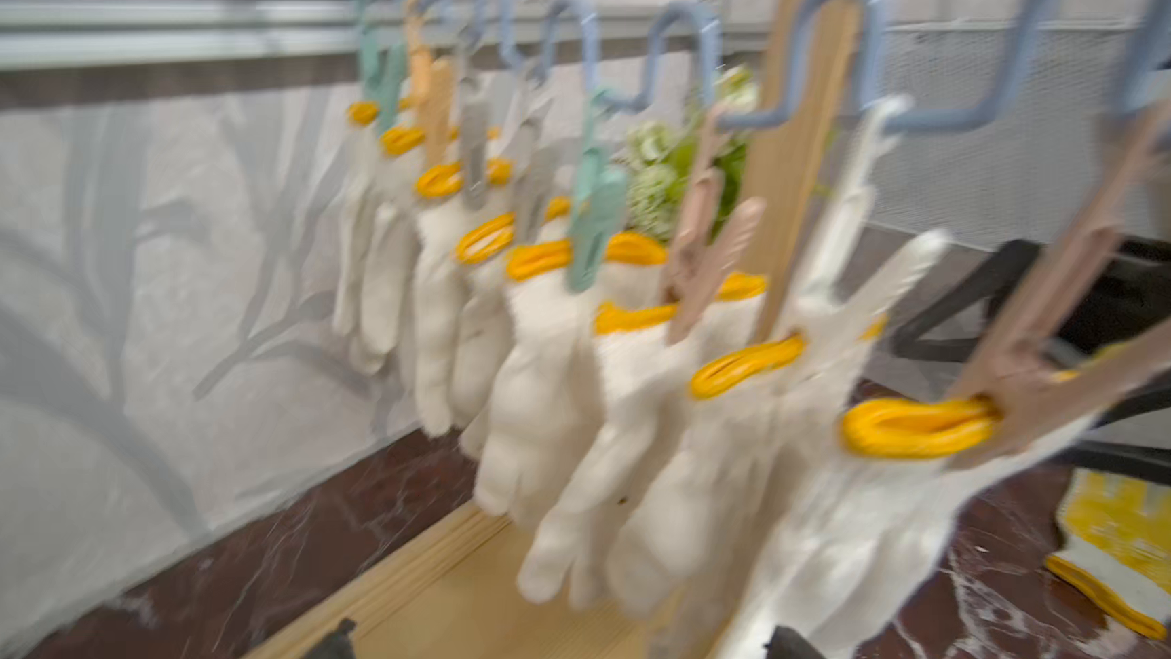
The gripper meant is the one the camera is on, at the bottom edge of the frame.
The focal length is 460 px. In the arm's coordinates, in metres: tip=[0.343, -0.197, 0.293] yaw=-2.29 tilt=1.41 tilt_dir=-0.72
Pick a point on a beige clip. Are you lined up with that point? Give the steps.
Beige clip: at (1037, 398)
Where the gripper would land if lowered straight down: below the picture
Error right in the picture ~ 0.119 m
Error up in the picture ~ 0.043 m
Picture right, in the arm's axes = (cos(yaw), sin(yaw)) = (cos(-2.29), sin(-2.29)) = (-0.659, -0.752)
Picture up, in the arm's axes = (-sin(yaw), cos(yaw)) = (0.752, -0.659)
Move = error right * picture right + error up * picture up = 0.119 * (-0.659, -0.752) + 0.043 * (0.752, -0.659) = (-0.046, -0.118) m
Goal = tip + move = (0.343, -0.197) + (-0.046, -0.118) = (0.297, -0.315) m
Distance to move = sqrt((-0.046)**2 + (-0.118)**2) = 0.127 m
Lined up (within 0.02 m)? 0.127 >= 0.02, so no
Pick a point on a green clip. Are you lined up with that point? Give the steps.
Green clip: at (598, 203)
Where the gripper would land if lowered straight down: below the picture
Error right in the picture ~ 0.018 m
Error up in the picture ~ 0.151 m
Picture right, in the arm's axes = (cos(yaw), sin(yaw)) = (cos(-2.29), sin(-2.29)) = (-0.659, -0.752)
Picture up, in the arm's axes = (-sin(yaw), cos(yaw)) = (0.752, -0.659)
Move = error right * picture right + error up * picture up = 0.018 * (-0.659, -0.752) + 0.151 * (0.752, -0.659) = (0.102, -0.113) m
Goal = tip + move = (0.343, -0.197) + (0.102, -0.113) = (0.445, -0.310) m
Distance to move = sqrt(0.102**2 + (-0.113)**2) = 0.152 m
Lined up (within 0.02 m)? 0.152 >= 0.02, so no
